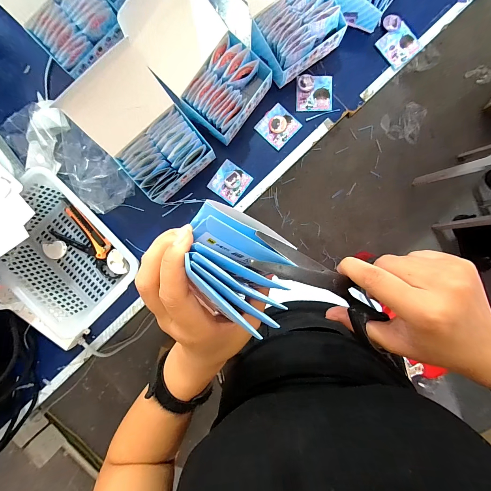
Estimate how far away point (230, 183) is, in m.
0.494
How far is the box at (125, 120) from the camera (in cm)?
43.5
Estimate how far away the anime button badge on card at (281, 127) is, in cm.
49.6
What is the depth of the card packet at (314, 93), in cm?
49.1
